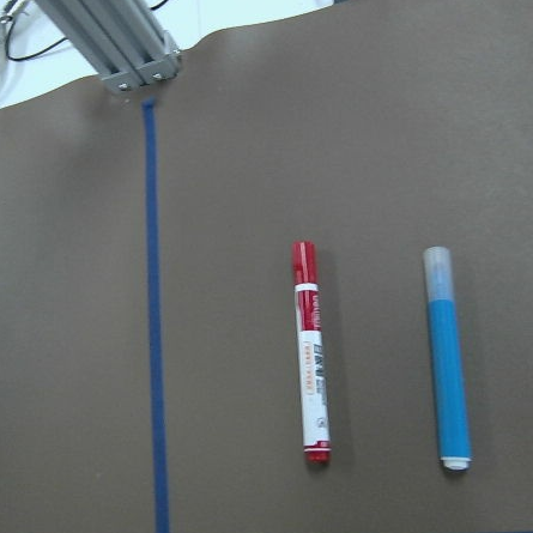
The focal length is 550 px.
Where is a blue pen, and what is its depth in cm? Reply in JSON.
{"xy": [443, 327], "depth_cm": 33.4}
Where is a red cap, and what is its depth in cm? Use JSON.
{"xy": [306, 271], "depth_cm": 37.3}
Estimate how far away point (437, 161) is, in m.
0.380
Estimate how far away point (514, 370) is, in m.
0.323
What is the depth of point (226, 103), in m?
0.456
